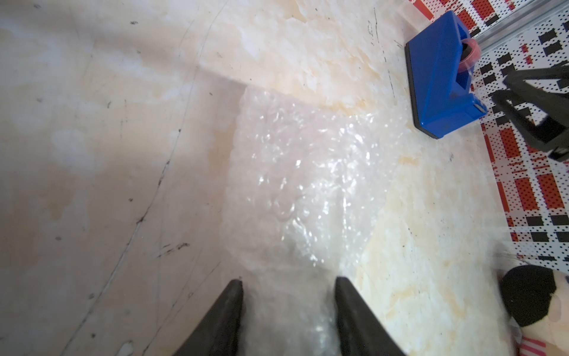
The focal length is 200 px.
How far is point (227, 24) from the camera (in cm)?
16.0
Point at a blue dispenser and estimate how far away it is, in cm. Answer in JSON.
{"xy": [445, 105], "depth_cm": 26.2}
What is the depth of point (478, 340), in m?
0.26
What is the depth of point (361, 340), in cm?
6.1
